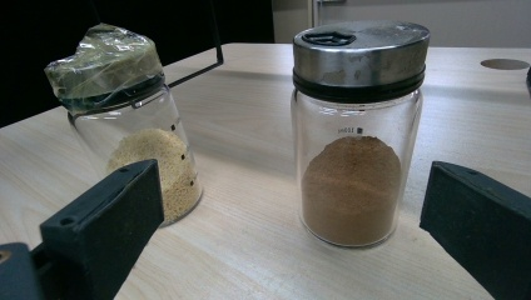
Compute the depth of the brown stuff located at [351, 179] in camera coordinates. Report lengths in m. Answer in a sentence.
The camera is separated from the brown stuff located at [351, 179] by 0.125 metres.

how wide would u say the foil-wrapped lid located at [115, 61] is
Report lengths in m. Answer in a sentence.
The foil-wrapped lid located at [115, 61] measures 0.054 metres across.

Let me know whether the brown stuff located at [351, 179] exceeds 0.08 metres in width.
no

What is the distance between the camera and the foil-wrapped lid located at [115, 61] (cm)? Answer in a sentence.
The camera is separated from the foil-wrapped lid located at [115, 61] by 13.0 centimetres.

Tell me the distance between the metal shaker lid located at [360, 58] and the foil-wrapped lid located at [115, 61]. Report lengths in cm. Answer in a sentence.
distance from the metal shaker lid located at [360, 58] to the foil-wrapped lid located at [115, 61] is roughly 11.1 centimetres

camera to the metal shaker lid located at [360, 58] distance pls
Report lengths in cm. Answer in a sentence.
The camera is separated from the metal shaker lid located at [360, 58] by 9.6 centimetres.

